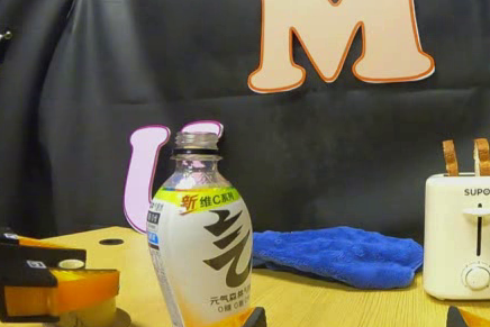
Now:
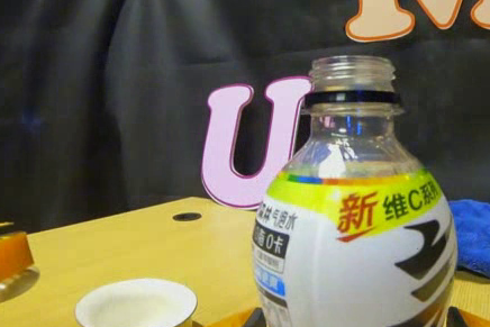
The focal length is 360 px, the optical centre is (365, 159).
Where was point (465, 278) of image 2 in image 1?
[334, 286]
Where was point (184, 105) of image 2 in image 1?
[109, 142]
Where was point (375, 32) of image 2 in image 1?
[272, 84]
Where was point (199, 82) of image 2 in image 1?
[123, 121]
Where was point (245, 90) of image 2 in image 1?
[163, 131]
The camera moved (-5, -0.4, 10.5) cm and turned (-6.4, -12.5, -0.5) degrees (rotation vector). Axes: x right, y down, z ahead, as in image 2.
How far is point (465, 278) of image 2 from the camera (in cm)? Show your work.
In image 1: (334, 286)
Lens distortion: too large to triangulate
Estimated depth ≈ 37.0 cm
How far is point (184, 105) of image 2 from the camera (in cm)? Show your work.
In image 1: (109, 142)
Lens distortion: too large to triangulate
Estimated depth ≈ 80.2 cm
